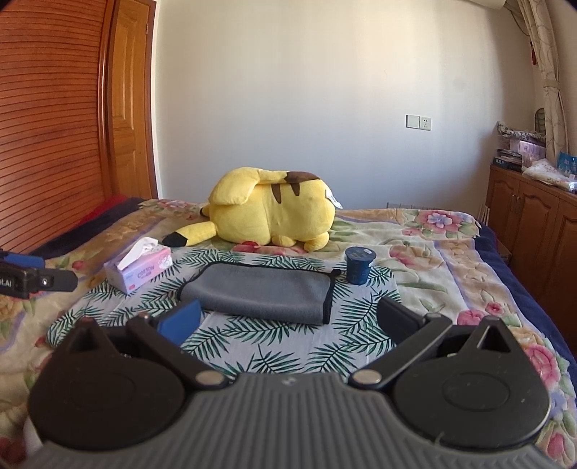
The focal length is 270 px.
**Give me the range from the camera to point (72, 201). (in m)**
0.73

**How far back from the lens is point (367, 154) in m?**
1.61

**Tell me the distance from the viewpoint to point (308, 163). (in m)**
1.71

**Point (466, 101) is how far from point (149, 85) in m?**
2.28

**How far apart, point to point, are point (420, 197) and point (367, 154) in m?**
0.46

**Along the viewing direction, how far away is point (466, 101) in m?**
1.30

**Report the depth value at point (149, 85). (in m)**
1.60

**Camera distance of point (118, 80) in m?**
1.30

